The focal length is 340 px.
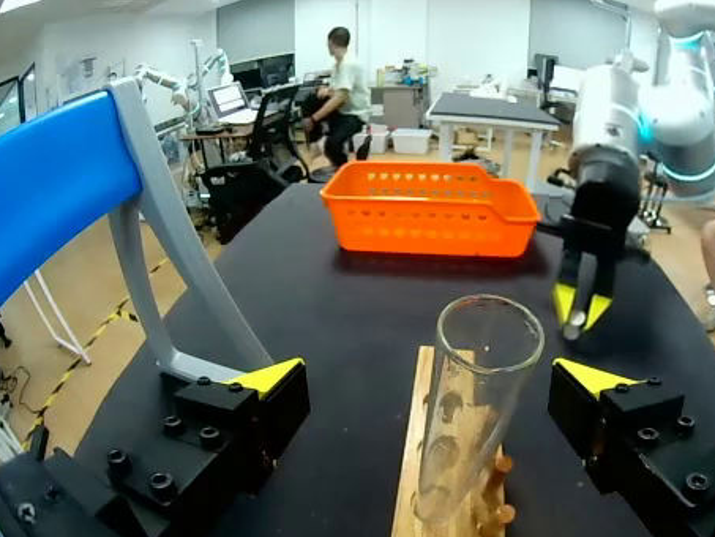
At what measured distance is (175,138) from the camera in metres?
4.049

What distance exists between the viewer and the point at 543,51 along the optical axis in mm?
3702

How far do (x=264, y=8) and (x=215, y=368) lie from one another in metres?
6.192

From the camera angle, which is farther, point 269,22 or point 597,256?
point 269,22

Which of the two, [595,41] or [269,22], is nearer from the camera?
[595,41]

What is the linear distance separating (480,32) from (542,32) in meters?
0.989

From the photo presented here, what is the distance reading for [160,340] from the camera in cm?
29.0

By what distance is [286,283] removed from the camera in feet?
1.408

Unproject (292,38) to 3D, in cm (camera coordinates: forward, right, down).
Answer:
(457.0, -128.0, -372.9)

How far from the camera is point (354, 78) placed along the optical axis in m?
2.228

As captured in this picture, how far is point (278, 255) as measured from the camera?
486mm

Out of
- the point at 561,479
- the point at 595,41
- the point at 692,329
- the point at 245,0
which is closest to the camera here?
the point at 561,479

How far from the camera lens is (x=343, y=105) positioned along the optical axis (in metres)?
2.302

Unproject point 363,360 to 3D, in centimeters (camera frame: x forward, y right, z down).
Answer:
(31.6, 0.4, 8.9)

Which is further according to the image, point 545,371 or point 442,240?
point 442,240

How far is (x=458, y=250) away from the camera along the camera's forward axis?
1.441 feet

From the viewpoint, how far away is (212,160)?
1903mm

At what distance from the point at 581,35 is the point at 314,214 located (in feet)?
18.231

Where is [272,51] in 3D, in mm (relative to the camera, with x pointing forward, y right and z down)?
(4752, -1655, -3608)

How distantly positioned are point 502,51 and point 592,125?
5.059 m

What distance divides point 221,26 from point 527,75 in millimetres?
5433

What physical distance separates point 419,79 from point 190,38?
4219 millimetres

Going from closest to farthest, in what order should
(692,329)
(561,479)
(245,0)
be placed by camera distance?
(561,479) < (692,329) < (245,0)
